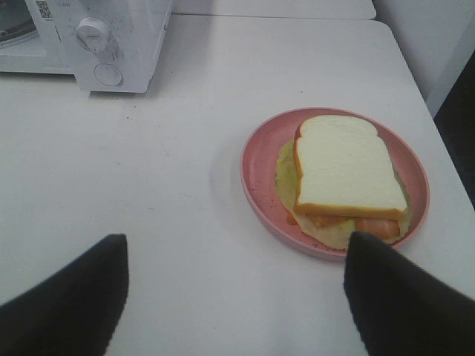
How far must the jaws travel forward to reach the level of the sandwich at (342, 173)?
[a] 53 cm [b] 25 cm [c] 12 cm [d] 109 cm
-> b
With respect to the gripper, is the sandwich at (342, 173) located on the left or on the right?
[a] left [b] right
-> b
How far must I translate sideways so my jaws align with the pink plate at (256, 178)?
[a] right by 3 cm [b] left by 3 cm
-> a
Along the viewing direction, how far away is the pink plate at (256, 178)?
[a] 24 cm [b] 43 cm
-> b
